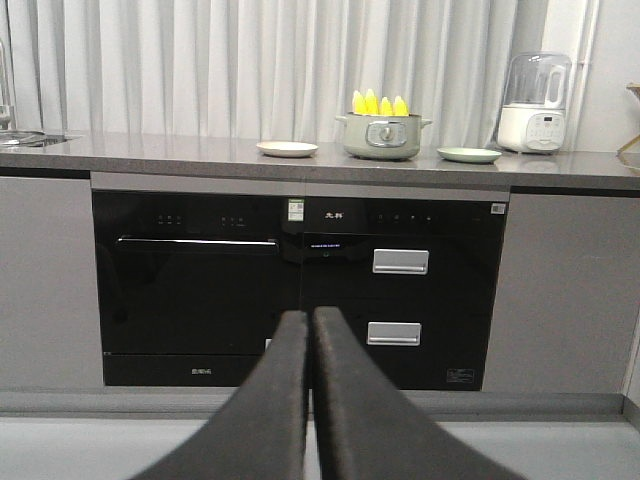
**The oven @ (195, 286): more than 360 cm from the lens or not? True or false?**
false

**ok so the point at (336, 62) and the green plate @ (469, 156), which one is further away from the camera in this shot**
point at (336, 62)

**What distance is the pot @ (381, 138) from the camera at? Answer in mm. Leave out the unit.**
1454

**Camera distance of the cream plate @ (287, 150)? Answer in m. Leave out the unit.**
1.464

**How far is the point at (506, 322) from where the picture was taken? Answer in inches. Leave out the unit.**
60.1

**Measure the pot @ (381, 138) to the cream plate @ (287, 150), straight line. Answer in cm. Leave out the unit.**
27.9

